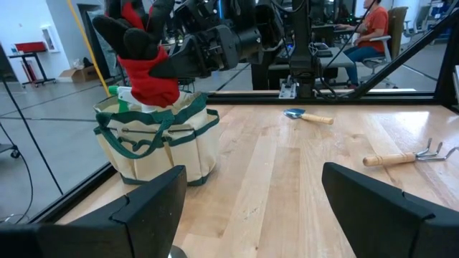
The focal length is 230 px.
Q: Compute the lateral displacement of the round wooden handle near 396,158 from the center of the fingertips. I need it in mm. Roughly is fine. Don't use digits.
A: right by two hundred seventy-two millimetres
Q: Give the lateral move that would center the gripper on the bag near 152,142. I need it in mm. Roughly is fine. Don't use digits.
A: left by one hundred eighteen millimetres
Q: How far ahead of your fingertips is the bag, counting only the way the gripper faces, in mm? Roughly is fine. Don't use digits.
A: one hundred ninety-three millimetres
Q: The round wooden handle near 396,158: still ahead of the fingertips after they advance 100 millimetres in the direction they face? (Y/N)
A: Y
